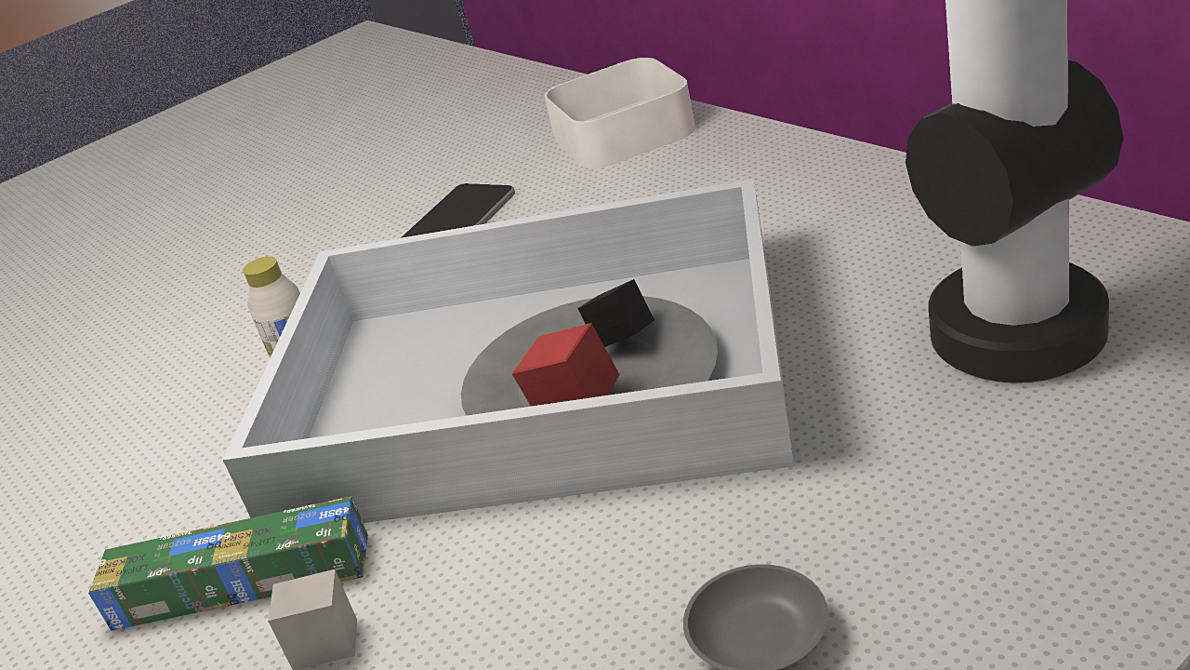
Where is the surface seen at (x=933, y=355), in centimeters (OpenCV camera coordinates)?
(25.7, 1.5, 93.4)

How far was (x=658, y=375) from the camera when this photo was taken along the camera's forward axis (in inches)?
38.40

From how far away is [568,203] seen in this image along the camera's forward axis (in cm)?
127.7

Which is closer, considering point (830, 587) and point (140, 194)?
point (830, 587)

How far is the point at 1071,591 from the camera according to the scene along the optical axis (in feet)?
2.360

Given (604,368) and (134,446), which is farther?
(134,446)

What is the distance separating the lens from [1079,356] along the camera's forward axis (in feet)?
2.867

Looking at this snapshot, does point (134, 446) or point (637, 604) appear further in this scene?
point (134, 446)

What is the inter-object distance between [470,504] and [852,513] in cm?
27.4

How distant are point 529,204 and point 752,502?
548 mm

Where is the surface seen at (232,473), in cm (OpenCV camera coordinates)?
(-26.1, 10.0, 89.0)

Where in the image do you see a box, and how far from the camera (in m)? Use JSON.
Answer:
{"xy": [227, 563], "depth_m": 0.844}

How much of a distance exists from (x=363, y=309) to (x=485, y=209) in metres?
0.200

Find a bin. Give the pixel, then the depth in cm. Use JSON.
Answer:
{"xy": [626, 125], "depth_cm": 131.6}

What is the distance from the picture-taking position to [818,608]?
730 millimetres

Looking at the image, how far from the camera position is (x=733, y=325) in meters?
1.019

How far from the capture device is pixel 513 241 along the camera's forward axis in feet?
3.623

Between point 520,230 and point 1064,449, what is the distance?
0.500m

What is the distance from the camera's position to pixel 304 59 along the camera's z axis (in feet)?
6.142
